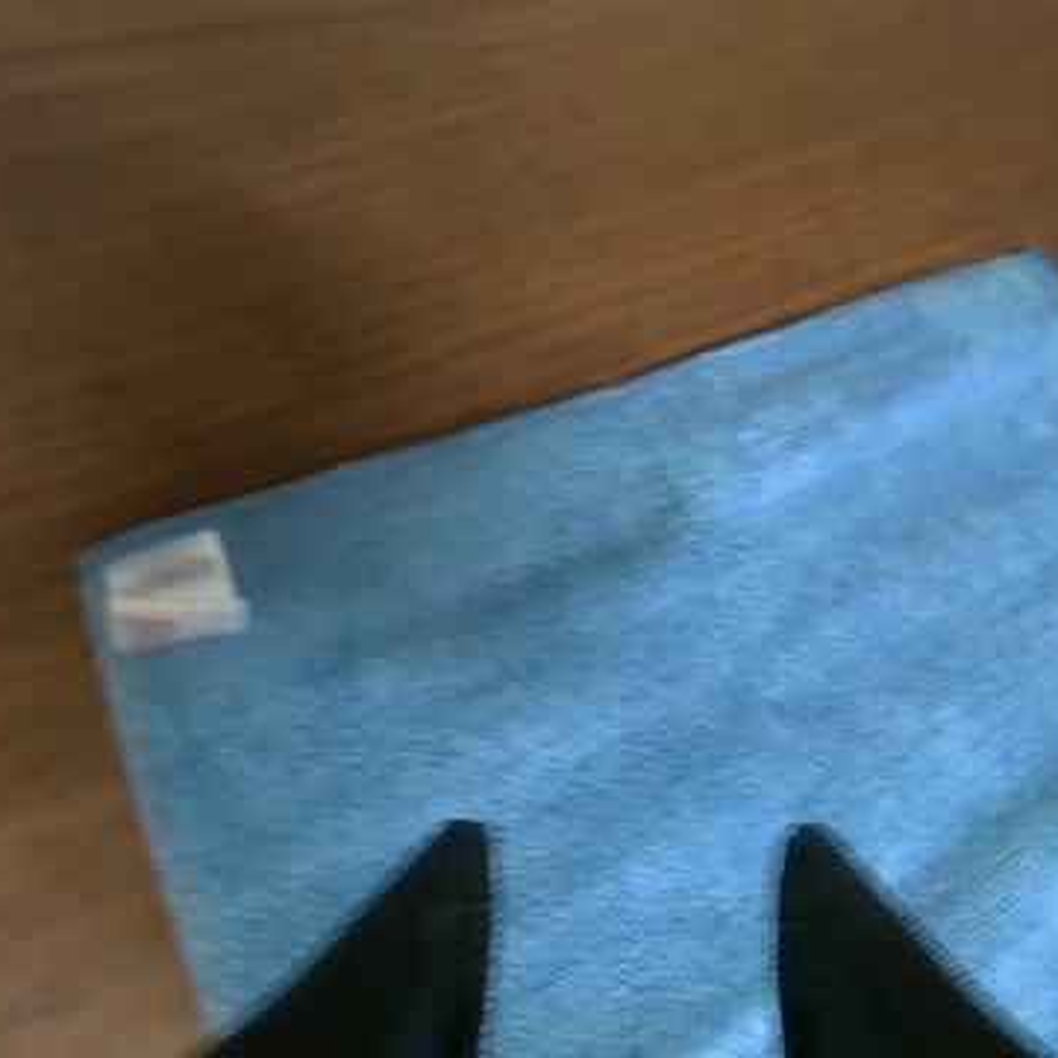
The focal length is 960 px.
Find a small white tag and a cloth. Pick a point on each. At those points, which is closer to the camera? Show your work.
Small white tag: pixel (171, 601), depth ≈ 18.3 cm
Cloth: pixel (800, 586), depth ≈ 22.9 cm
Depths: 18.3 < 22.9
Closer: small white tag
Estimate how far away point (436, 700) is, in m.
0.197
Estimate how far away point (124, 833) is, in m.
0.178
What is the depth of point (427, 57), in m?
0.236
